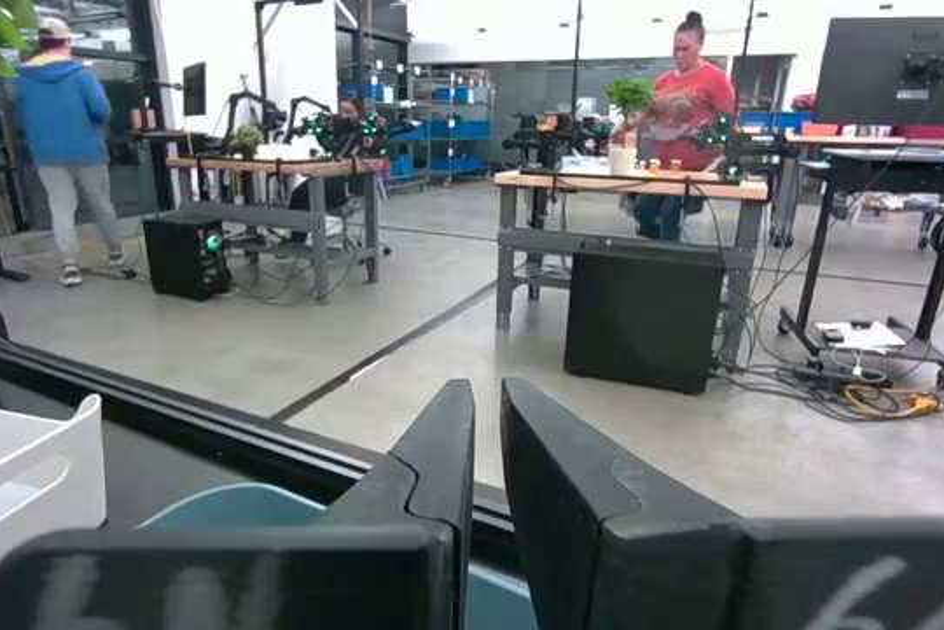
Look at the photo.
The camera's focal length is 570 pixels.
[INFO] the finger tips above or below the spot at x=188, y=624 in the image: Above.
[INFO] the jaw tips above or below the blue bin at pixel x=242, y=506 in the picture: Above.
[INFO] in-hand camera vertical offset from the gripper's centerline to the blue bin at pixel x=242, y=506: Down by 12 cm.
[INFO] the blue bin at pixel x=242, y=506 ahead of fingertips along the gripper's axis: 12 cm.
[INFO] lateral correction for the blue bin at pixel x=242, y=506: Left by 10 cm.
